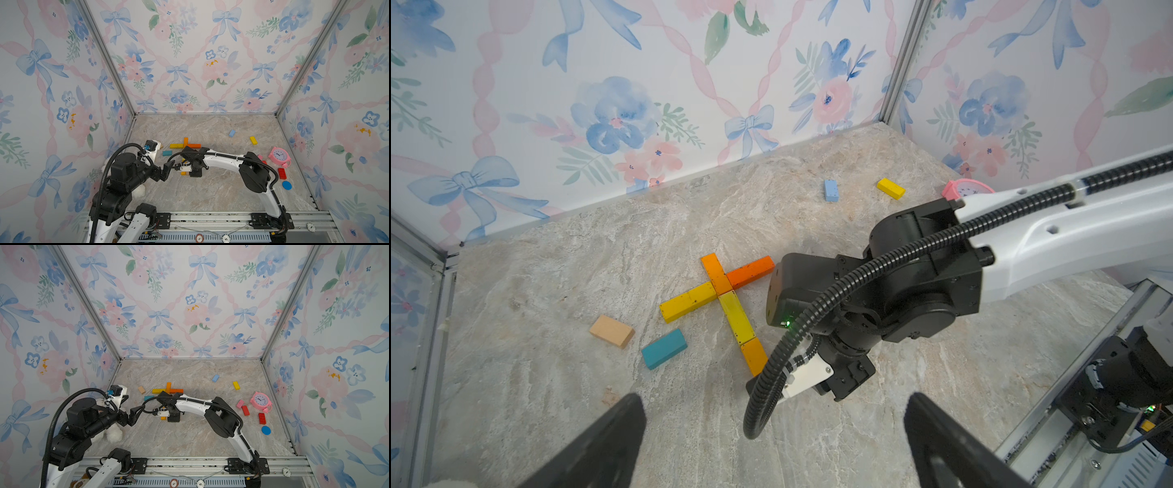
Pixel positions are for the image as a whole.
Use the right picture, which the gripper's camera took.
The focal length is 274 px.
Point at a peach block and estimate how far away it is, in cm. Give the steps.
Pixel: (612, 332)
Edge pixels: (594, 322), (630, 339)
Apparent span = sqrt((630 - 594)^2 + (339 - 322)^2) = 40 px
Real span ≈ 6.3 cm
Distance from the camera = focal length * real span / apparent span = 274 * 6.3 / 40 = 43.2 cm
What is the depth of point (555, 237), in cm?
53.3
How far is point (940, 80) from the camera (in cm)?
75.8
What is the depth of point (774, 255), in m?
0.539
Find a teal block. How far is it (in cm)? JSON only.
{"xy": [664, 348], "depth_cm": 40.6}
